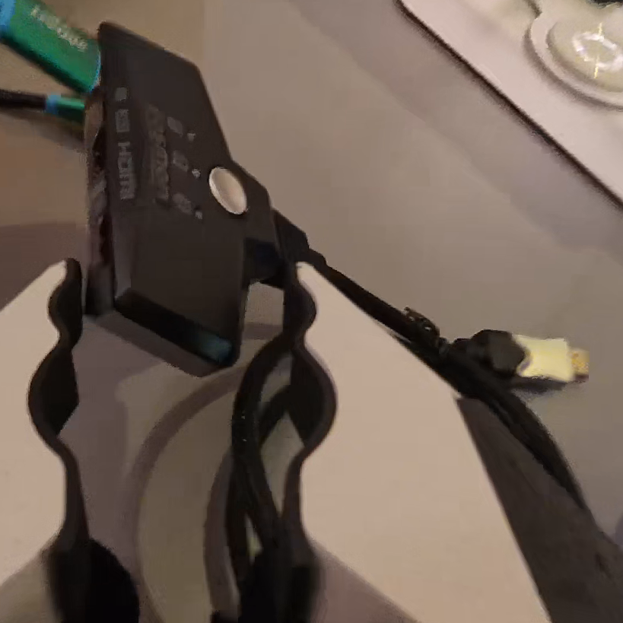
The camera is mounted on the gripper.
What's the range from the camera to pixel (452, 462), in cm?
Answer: around 8.6 cm
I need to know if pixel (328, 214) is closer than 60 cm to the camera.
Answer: yes
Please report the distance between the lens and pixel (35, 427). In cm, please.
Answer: around 8.0 cm
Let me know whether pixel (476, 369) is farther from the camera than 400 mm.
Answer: no
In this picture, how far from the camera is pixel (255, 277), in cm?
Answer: around 16.9 cm
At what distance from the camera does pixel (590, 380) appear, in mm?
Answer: around 299 mm
